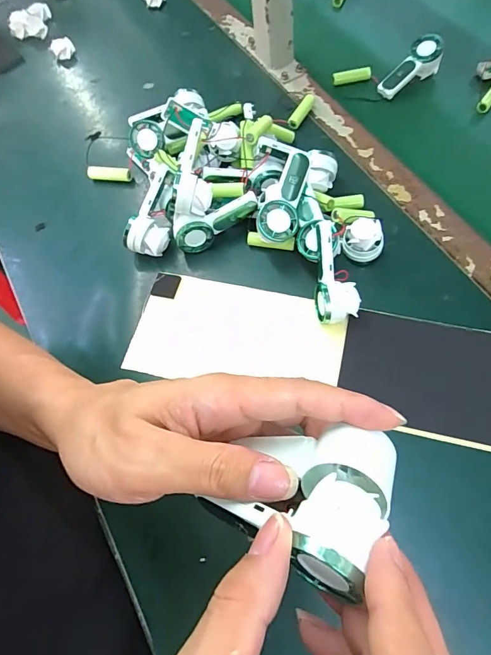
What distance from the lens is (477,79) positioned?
20.23 inches

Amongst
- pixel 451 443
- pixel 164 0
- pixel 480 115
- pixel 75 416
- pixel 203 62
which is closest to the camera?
pixel 75 416

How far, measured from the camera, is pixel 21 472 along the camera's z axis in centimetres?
33.1

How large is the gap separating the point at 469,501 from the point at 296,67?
583 mm

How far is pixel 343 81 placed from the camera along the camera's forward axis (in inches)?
22.08

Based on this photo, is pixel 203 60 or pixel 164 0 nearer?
pixel 203 60

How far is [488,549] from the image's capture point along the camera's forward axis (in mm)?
312

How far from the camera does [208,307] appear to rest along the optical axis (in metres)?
0.429

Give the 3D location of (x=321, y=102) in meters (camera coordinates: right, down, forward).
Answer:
(0.103, -0.303, 0.524)

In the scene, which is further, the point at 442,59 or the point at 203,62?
the point at 203,62

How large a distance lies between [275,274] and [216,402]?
257mm

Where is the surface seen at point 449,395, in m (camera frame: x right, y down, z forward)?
(0.184, 0.061, 0.351)

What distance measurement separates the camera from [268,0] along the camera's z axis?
1.628ft

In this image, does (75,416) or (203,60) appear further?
(203,60)

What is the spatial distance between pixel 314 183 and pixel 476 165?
265 millimetres

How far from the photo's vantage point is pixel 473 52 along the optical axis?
1.714 feet

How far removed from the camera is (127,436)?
191mm

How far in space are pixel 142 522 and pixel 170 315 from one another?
0.194m

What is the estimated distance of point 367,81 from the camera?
0.544 m

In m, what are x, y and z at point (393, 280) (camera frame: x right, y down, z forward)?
(0.154, -0.049, 0.405)

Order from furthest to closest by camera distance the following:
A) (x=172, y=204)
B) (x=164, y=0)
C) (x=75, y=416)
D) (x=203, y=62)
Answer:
(x=164, y=0) > (x=203, y=62) > (x=172, y=204) > (x=75, y=416)

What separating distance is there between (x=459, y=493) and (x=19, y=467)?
0.355m

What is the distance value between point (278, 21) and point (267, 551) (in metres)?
0.610
